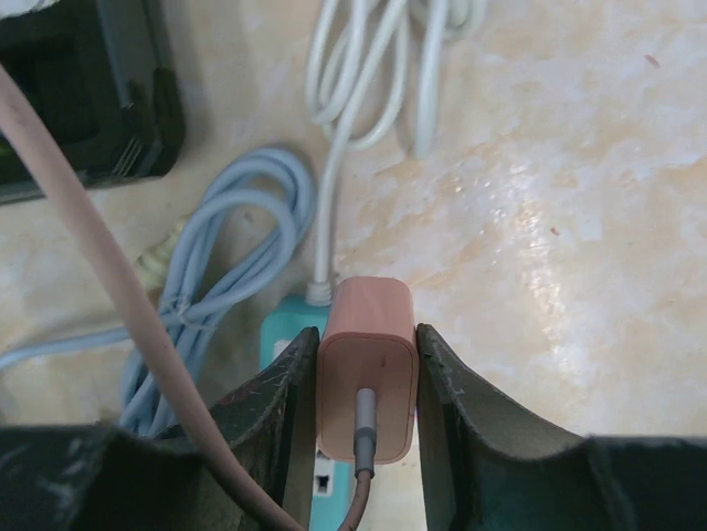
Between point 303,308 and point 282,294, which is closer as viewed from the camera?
point 303,308

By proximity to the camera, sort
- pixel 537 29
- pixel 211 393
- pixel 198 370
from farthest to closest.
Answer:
1. pixel 211 393
2. pixel 198 370
3. pixel 537 29

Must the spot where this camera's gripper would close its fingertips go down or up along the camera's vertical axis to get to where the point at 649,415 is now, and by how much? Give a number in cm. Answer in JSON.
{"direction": "down", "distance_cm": 6.2}

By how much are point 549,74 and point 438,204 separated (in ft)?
0.27

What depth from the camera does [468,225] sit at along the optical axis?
0.25 metres

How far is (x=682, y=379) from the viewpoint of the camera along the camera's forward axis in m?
0.25

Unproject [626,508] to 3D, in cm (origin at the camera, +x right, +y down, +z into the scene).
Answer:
(1.8, 1.6, 3.0)

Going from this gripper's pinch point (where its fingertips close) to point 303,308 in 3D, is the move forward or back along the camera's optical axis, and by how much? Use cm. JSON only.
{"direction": "forward", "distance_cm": 9.4}

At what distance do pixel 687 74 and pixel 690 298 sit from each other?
0.370 feet

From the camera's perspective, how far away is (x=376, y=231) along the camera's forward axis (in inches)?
9.96

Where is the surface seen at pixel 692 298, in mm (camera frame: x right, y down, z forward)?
(179, 17, 239)

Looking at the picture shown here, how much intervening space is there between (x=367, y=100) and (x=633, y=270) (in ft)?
0.53

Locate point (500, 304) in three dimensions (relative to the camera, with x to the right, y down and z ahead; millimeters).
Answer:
(79, 21, 252)

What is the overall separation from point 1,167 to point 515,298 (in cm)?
24.6

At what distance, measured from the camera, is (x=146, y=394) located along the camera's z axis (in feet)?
0.85

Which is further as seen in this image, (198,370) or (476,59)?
(198,370)

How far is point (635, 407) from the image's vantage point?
0.25 meters

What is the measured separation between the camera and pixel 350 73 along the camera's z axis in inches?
8.70

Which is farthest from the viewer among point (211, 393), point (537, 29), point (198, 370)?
point (211, 393)

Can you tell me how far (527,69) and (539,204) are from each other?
67mm

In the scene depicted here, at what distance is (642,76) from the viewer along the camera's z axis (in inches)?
8.84

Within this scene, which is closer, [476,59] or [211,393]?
[476,59]

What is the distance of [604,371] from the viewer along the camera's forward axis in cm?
25.2

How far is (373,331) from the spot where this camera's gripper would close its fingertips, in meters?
0.03

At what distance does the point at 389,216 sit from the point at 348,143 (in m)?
0.04

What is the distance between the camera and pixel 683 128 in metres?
0.23

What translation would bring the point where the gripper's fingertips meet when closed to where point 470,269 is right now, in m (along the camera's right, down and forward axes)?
(0.057, -0.019, 0.102)
